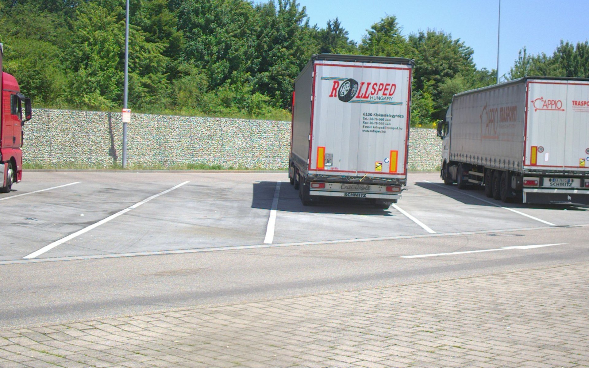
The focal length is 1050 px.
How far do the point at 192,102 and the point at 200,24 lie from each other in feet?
18.1

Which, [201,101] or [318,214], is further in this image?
[201,101]

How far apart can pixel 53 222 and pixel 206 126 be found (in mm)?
31183

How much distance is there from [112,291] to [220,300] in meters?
1.39

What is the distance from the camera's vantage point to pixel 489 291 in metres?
11.3

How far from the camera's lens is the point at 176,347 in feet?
25.0

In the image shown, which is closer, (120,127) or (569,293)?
(569,293)

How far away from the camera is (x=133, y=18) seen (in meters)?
55.2

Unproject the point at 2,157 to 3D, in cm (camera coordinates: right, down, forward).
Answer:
(-762, -60, 2757)

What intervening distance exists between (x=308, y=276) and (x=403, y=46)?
5717 centimetres

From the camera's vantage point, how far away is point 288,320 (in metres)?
9.05

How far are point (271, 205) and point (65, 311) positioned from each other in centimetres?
1857

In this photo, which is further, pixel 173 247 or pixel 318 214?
pixel 318 214

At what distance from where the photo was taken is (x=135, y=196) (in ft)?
97.8

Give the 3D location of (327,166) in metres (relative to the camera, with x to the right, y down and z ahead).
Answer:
(0.89, -0.34, 26.72)

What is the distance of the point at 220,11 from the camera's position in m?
57.7

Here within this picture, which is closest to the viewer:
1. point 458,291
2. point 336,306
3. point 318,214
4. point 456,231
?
point 336,306

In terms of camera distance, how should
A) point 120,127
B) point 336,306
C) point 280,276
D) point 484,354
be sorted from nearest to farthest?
1. point 484,354
2. point 336,306
3. point 280,276
4. point 120,127

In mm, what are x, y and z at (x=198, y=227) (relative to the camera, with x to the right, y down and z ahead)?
(-1912, 960, 21418)

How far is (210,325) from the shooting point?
28.5 ft

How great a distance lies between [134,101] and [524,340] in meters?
44.9

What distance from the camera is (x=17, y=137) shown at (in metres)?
29.3

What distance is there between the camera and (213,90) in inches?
2198
